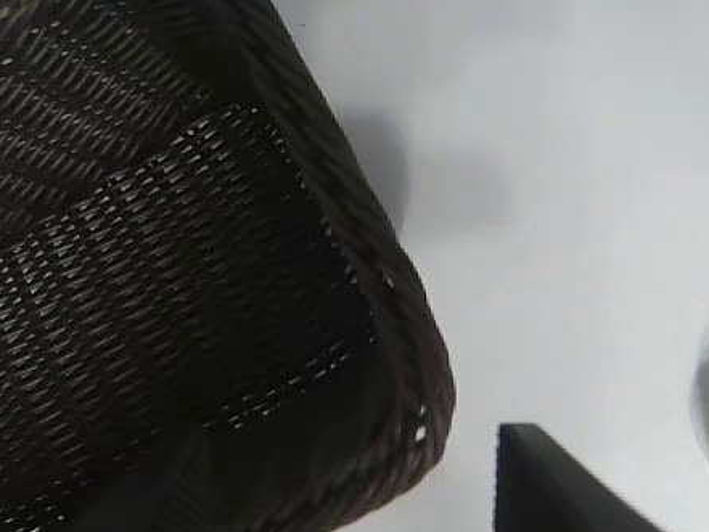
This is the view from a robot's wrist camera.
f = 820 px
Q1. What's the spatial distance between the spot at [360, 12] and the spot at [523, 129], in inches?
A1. Around 3.4 inches, point to point.

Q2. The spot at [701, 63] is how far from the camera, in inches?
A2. I'd say 12.2 inches.

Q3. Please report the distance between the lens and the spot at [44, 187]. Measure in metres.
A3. Looks like 0.349 metres.

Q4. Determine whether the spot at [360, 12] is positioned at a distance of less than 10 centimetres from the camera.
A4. no

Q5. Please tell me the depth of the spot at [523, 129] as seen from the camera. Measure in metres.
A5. Around 0.327 metres.

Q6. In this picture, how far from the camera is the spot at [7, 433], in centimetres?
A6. Roughly 36.1 centimetres.

